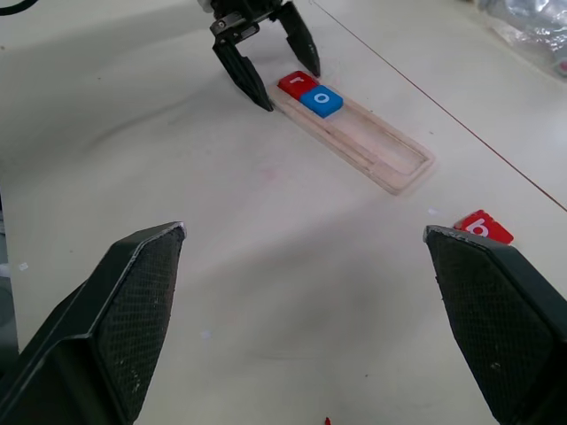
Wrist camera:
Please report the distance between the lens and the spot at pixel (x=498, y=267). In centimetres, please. 7.0 cm
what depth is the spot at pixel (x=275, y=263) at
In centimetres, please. 23.7 cm
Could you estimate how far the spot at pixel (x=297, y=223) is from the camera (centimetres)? 25.9 cm
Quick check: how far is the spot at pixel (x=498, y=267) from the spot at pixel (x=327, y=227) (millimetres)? 189 mm
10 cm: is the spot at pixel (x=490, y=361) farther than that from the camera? no
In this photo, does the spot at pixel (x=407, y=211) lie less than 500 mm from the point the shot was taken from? yes
